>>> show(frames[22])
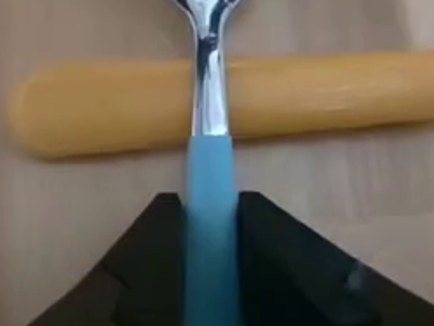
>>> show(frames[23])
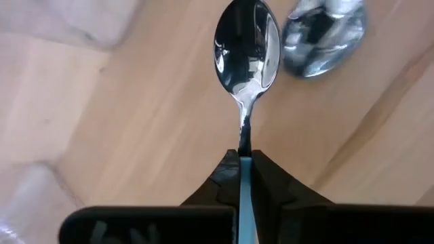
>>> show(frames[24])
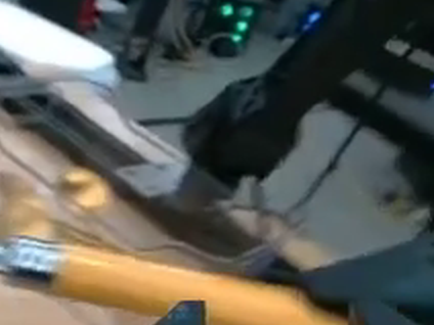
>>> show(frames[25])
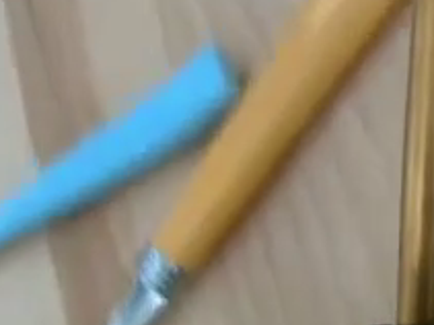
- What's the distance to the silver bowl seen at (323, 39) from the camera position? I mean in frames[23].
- around 0.126 m
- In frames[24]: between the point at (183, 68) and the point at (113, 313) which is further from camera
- the point at (183, 68)
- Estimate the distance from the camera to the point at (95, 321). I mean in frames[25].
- around 0.176 m
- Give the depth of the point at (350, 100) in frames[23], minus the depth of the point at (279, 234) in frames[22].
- 0.038 m
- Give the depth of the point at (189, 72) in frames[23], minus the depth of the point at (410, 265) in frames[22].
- 0.041 m
